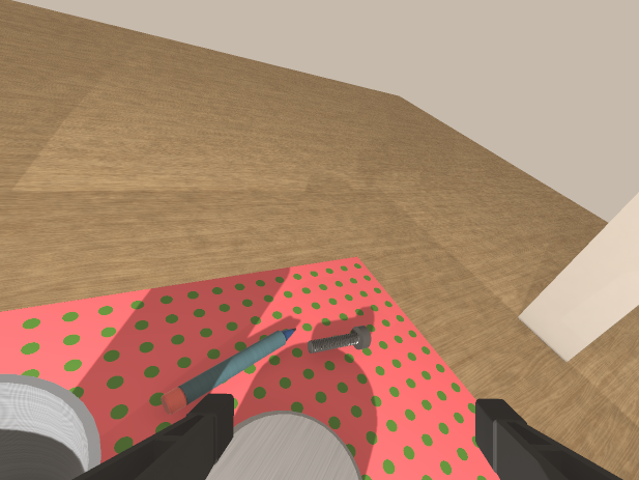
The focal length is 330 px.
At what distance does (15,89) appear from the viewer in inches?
73.19

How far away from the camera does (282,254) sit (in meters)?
1.41

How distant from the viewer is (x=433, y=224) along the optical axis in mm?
2078

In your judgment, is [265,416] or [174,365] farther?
[174,365]

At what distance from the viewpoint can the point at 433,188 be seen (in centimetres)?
261.2

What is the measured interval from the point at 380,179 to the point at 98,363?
2.33m

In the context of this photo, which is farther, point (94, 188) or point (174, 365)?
point (94, 188)

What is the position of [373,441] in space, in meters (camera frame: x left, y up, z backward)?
(-0.037, -0.136, -0.216)

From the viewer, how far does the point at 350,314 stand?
0.999 ft

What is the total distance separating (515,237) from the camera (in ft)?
7.57

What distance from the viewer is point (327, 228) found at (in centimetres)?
167.1

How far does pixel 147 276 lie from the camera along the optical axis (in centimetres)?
111.9

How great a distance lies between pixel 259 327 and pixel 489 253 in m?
2.05

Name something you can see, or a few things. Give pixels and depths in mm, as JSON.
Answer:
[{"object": "bolt", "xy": [353, 339], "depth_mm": 265}, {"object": "marker", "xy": [223, 371], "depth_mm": 215}, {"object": "can", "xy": [282, 479], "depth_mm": 156}]

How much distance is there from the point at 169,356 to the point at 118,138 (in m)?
1.90

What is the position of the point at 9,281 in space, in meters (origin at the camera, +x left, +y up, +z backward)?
(0.864, -0.117, -0.973)

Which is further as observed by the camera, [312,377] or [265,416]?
[312,377]

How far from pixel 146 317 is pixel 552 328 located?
5.516 ft
